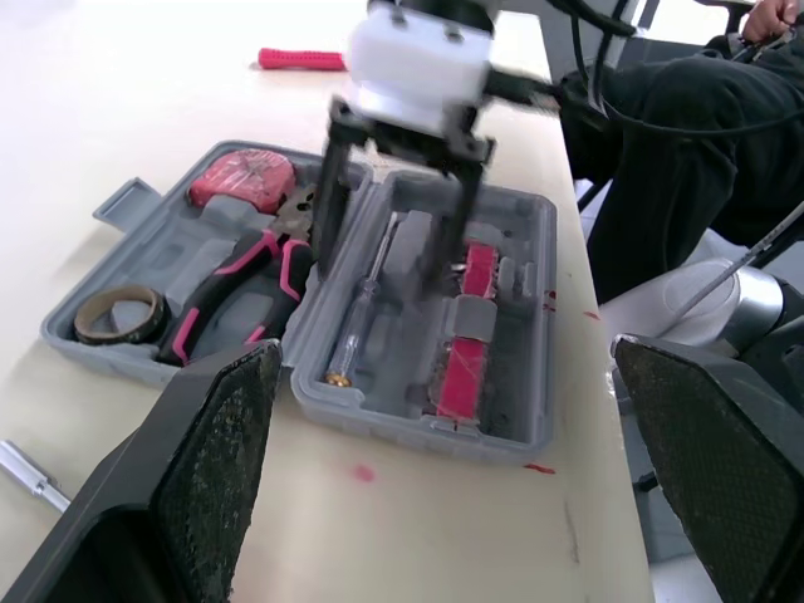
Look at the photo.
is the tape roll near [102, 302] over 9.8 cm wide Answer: no
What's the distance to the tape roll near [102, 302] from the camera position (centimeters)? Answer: 24.7 cm
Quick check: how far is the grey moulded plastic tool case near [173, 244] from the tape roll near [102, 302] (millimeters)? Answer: 62 mm
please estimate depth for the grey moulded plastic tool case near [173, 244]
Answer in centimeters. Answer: 29.7 cm
